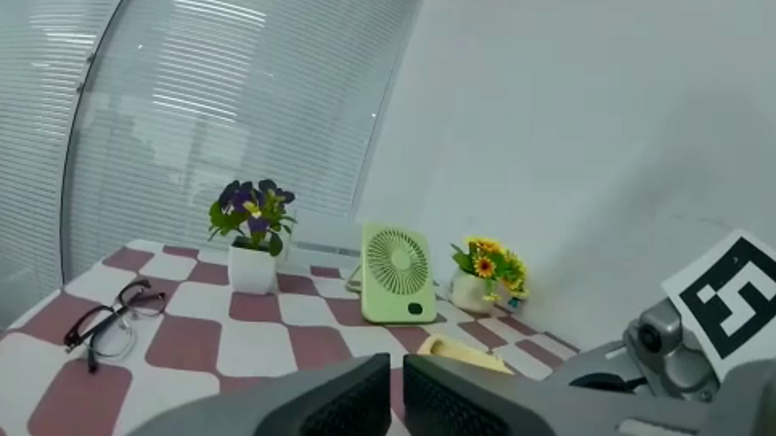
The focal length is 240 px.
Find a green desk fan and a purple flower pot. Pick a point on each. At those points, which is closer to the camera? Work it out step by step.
Green desk fan: pixel (399, 272), depth: about 37.7 cm
Purple flower pot: pixel (253, 237), depth: about 28.1 cm
Compare the depths: 28.1 < 37.7
Answer: purple flower pot
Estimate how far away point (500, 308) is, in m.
0.564
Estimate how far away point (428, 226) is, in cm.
93.7
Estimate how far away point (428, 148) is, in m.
0.957
